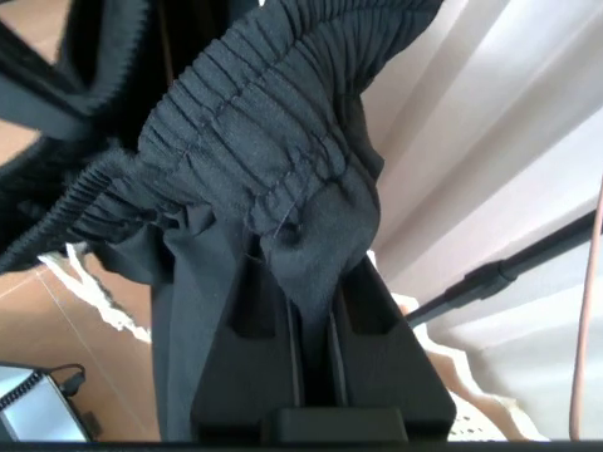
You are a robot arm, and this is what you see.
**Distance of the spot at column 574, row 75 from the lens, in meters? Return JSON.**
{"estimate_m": 0.639}

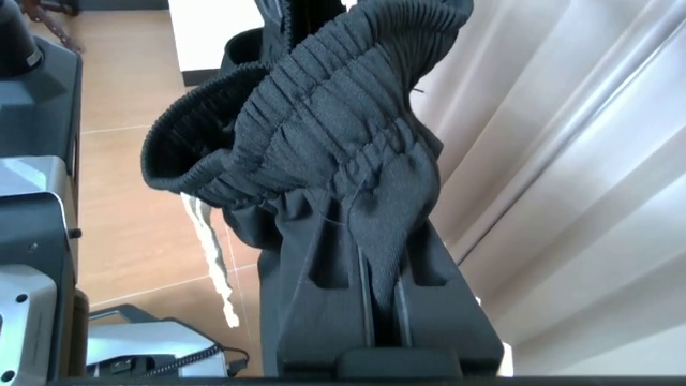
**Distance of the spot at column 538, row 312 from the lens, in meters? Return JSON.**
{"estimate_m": 1.047}

